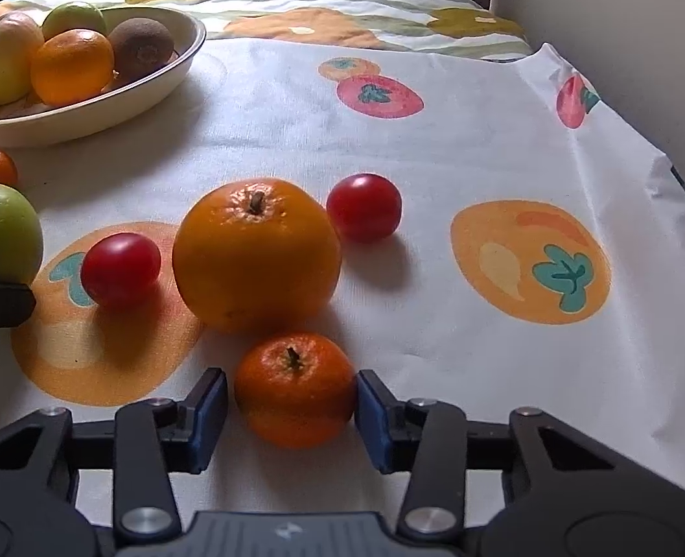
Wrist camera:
Q1. Checking: how far is pixel (539, 310) from my camera right now? Use metres.
A1. 0.205

Q2. Would you say pixel (124, 323) lies more than 0.07 m from where the camera is?
A2. yep

Q3. How far is pixel (221, 62) located from pixel (585, 345)? Use metres.
A3. 0.315

Q4. does pixel (341, 368) exceed 0.062 m in distance from the camera
A4. yep

